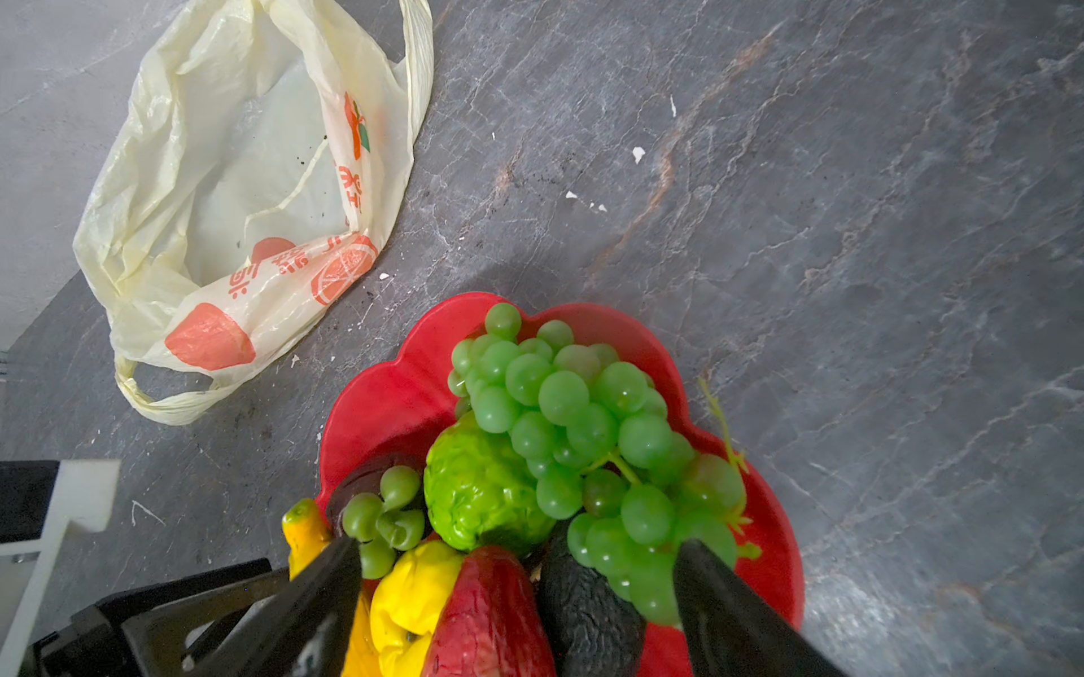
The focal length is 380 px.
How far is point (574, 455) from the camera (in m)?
0.145
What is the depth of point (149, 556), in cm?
36.6
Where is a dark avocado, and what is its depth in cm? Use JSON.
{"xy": [586, 610], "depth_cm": 15.6}
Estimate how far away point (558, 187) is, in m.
0.261
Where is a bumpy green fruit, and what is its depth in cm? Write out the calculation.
Pixel: (480, 487)
Edge pixels: (439, 435), (520, 555)
Apparent span = sqrt((520 - 439)^2 + (555 - 435)^2) = 145 px
Real span: about 6.6 cm
Depth = focal length * real span / apparent span = 380 * 6.6 / 145 = 17.3 cm
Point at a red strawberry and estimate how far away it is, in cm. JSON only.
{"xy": [487, 615], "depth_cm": 14.2}
